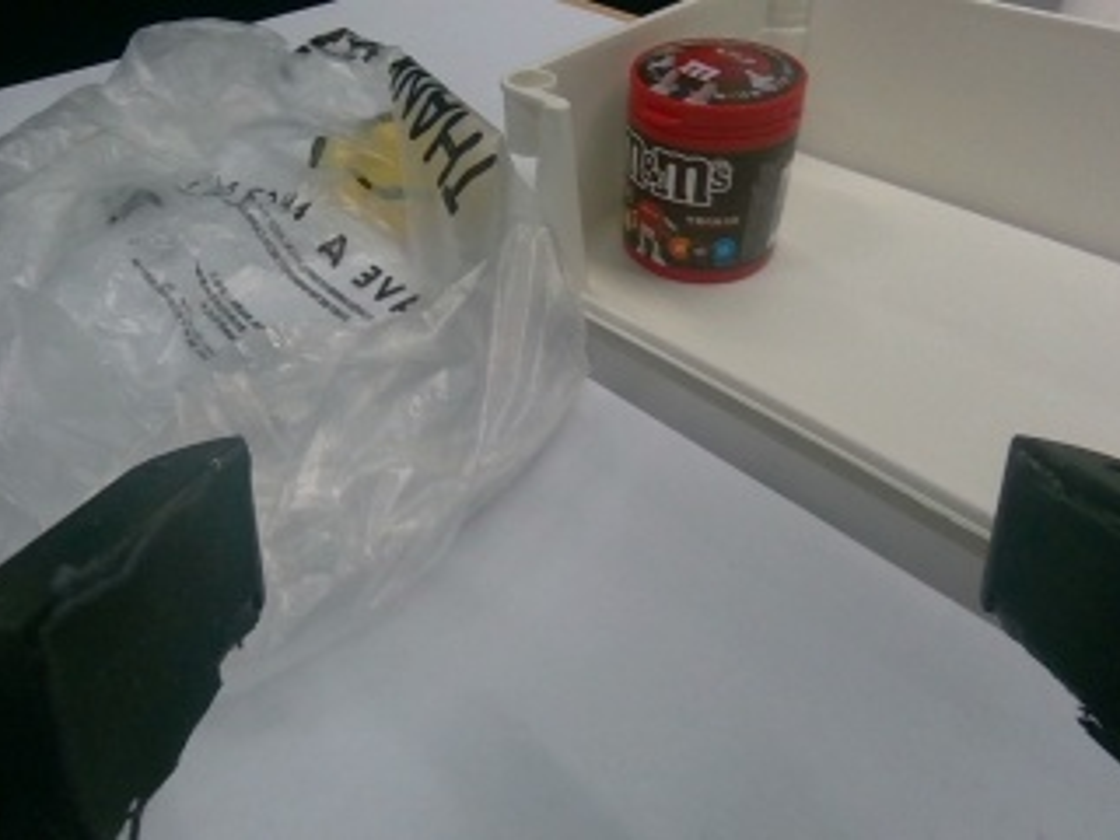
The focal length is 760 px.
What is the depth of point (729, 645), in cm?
20.0
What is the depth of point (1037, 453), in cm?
8.0
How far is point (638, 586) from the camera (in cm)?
21.3
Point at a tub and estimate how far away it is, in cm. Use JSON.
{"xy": [715, 159], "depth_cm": 26.7}
